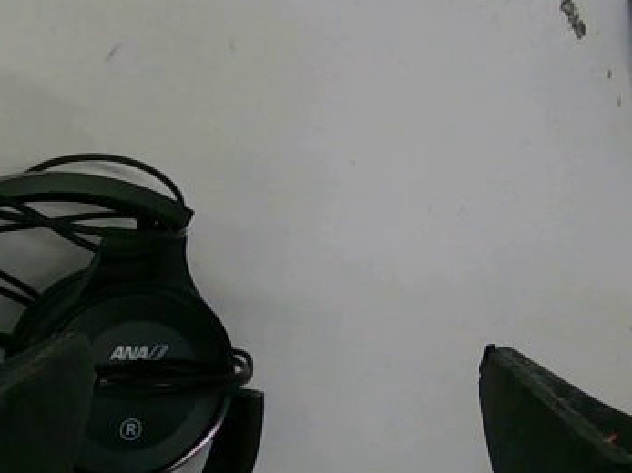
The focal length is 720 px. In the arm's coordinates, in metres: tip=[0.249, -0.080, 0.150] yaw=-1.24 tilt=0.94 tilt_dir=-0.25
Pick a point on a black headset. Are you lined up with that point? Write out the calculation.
Black headset: at (128, 377)
Spot straight below the gripper: (131, 298)
Offset right in the picture ~ -0.002 m
Offset up in the picture ~ -0.024 m
Picture right, in the arm's axes = (cos(yaw), sin(yaw)) = (cos(-1.24), sin(-1.24)) = (0.325, -0.946)
Picture up, in the arm's axes = (-sin(yaw), cos(yaw)) = (0.946, 0.325)
Move = offset right * picture right + offset up * picture up = -0.002 * (0.325, -0.946) + (-0.024) * (0.946, 0.325) = (-0.023, -0.006) m
Goal = tip + move = (0.249, -0.080) + (-0.023, -0.006) = (0.226, -0.086) m
Length of the move = sqrt((-0.023)**2 + (-0.006)**2) = 0.024 m
Lined up (within 0.02 m)? 0.024 >= 0.02, so no
